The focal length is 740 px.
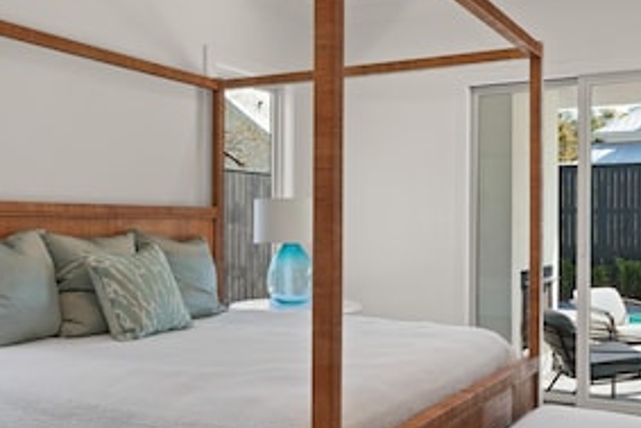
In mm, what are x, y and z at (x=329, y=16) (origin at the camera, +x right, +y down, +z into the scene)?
(28, -476, 1813)

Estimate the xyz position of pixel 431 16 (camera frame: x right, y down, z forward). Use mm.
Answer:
(801, -1396, 5235)

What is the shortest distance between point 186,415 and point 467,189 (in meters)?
3.41

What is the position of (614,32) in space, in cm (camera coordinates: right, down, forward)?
(185, -114, 450)

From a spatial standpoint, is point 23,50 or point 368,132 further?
point 368,132

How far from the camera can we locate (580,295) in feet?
15.4

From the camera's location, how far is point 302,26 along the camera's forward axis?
5646 millimetres

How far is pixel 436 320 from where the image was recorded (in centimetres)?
518

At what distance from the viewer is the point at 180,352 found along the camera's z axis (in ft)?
9.21

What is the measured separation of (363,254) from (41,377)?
3.23 m

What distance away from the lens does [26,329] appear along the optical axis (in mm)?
3013

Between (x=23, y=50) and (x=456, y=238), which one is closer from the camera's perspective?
(x=23, y=50)

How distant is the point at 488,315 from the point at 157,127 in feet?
8.41

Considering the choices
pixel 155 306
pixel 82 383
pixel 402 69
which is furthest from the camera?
pixel 402 69

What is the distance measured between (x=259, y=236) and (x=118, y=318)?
1378 mm

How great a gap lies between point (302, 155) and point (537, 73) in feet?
7.70

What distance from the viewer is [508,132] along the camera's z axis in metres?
5.12

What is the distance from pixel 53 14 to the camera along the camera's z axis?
3774mm

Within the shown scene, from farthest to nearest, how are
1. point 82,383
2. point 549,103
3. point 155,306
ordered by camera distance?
point 549,103 > point 155,306 > point 82,383

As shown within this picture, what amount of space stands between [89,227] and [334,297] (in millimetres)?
2317

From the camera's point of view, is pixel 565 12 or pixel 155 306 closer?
pixel 155 306

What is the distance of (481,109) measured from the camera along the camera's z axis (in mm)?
5190

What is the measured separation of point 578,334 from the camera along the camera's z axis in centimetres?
466
